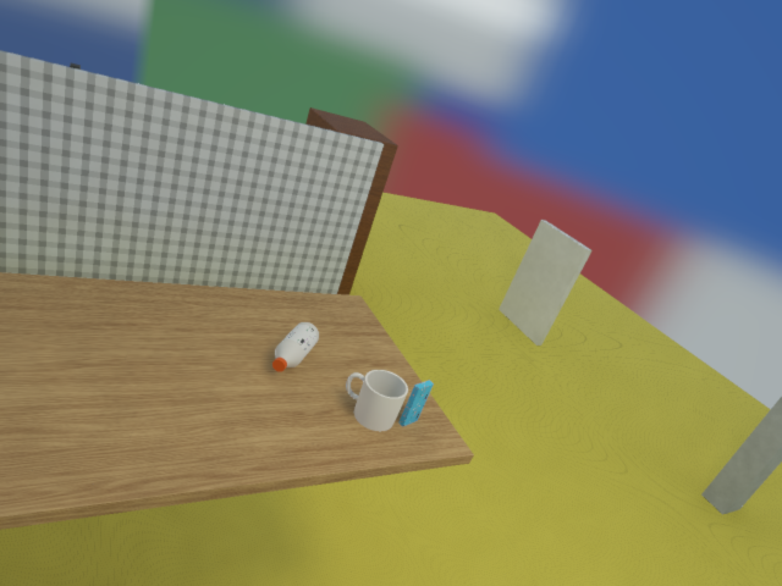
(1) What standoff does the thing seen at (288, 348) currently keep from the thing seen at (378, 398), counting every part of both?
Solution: 12.2 centimetres
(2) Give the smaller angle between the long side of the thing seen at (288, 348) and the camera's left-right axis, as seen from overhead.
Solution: 76°
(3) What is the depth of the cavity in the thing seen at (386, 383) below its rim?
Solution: 8.9 centimetres
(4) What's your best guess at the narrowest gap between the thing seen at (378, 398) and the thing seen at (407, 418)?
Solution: 0.9 centimetres
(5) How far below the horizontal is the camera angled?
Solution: 25°
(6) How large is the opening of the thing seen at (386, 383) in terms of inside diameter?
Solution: 8.8 centimetres
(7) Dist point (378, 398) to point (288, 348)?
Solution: 24.5 centimetres
